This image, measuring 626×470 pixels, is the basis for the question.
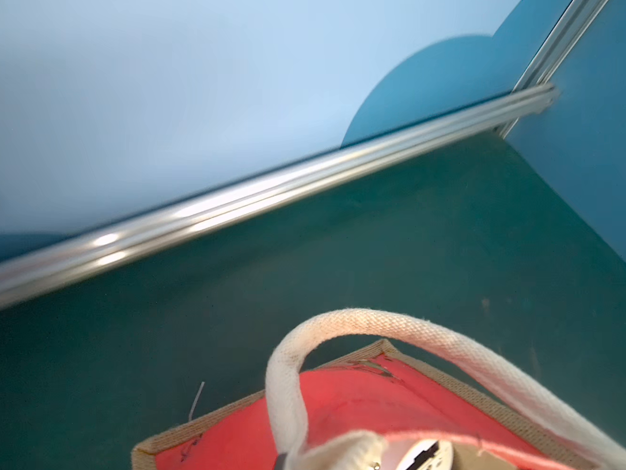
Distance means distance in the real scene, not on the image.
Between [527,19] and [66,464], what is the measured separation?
84.0cm

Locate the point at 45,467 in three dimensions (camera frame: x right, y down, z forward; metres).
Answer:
(-0.282, 0.228, 0.302)

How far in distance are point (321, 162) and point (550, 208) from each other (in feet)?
1.496

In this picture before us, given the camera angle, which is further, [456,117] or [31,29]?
[456,117]

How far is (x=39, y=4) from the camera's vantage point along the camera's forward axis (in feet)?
0.778

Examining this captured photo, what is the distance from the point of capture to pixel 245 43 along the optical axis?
0.338 metres

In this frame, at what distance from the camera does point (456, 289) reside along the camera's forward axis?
48.6cm

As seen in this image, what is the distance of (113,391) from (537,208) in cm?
73.3

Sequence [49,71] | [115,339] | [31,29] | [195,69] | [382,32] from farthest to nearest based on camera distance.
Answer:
1. [382,32]
2. [115,339]
3. [195,69]
4. [49,71]
5. [31,29]

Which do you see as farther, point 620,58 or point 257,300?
point 620,58

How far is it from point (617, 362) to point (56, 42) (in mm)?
756

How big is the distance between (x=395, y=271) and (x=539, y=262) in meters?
0.264

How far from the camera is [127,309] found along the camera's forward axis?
0.399m

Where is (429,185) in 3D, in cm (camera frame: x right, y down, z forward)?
(21.1, -8.1, 60.0)

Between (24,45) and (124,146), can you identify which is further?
(124,146)

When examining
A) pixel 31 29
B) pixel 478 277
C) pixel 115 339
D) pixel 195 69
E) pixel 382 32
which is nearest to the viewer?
pixel 31 29

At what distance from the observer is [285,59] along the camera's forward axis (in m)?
0.374

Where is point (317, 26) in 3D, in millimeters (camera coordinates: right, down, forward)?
(4, -207, 365)

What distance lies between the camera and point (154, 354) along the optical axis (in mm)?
376

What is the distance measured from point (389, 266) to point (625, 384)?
1.213 ft

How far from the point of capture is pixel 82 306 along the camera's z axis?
393mm

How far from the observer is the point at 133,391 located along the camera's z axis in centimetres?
35.2

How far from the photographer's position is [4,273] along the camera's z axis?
0.327m
